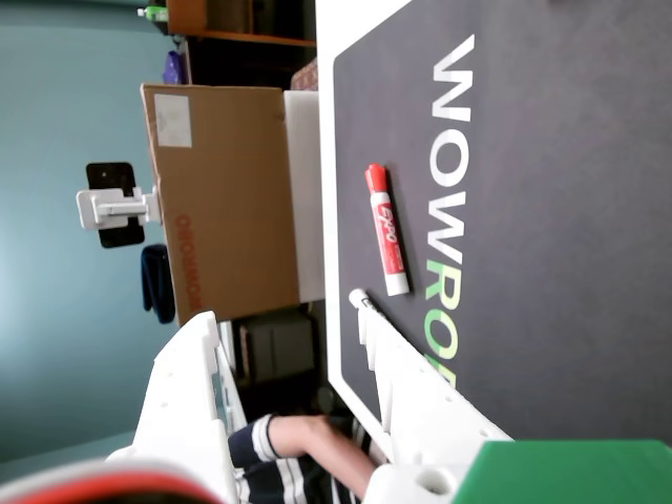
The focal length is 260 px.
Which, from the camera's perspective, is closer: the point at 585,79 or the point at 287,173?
the point at 585,79

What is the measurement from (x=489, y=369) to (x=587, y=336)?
7.0 centimetres

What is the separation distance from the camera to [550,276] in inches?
5.50

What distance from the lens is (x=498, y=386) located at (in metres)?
0.18

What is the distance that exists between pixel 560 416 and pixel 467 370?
0.06 metres

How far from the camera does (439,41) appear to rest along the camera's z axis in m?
0.18

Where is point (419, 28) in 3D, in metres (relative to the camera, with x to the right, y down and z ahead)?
(0.068, -0.168, 0.193)

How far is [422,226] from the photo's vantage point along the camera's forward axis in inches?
8.74

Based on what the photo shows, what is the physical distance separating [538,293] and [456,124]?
0.395ft

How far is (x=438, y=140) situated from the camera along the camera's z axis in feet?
0.64

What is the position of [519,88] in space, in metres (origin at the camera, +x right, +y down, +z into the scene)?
(0.104, -0.089, 0.140)

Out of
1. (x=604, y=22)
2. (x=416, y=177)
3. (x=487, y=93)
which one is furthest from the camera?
(x=416, y=177)

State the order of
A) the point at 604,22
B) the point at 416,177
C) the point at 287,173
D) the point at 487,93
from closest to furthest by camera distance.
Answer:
the point at 604,22 < the point at 487,93 < the point at 416,177 < the point at 287,173

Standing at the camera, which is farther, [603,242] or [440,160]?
[440,160]

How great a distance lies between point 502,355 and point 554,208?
99mm

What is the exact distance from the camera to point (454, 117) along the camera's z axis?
0.18m

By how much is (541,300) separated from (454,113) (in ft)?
0.43

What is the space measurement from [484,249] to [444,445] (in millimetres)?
144

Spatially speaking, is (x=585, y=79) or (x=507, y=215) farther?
(x=507, y=215)

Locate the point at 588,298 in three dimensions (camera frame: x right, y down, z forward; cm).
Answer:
(12.8, 2.3, 12.6)

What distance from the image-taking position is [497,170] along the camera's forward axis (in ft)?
0.52

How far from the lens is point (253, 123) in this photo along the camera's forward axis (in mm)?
412

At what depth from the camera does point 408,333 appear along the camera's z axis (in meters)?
0.26
